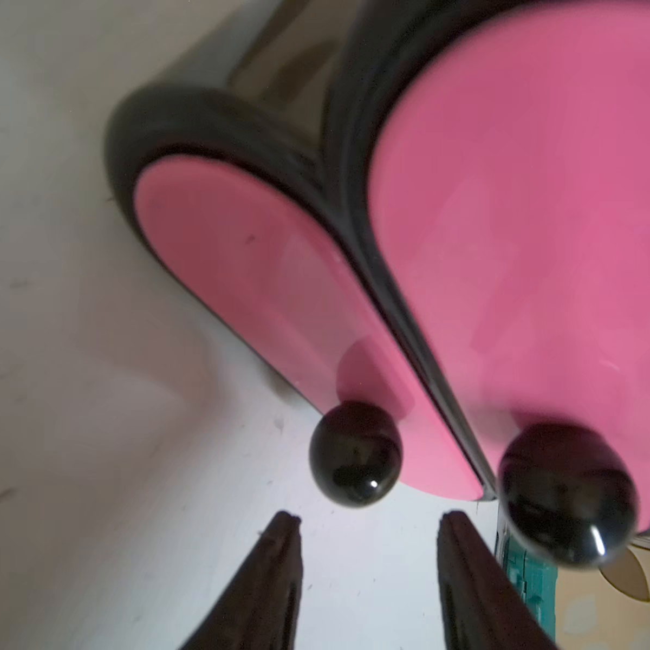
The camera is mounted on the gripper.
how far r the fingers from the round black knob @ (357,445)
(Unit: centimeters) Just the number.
2.0
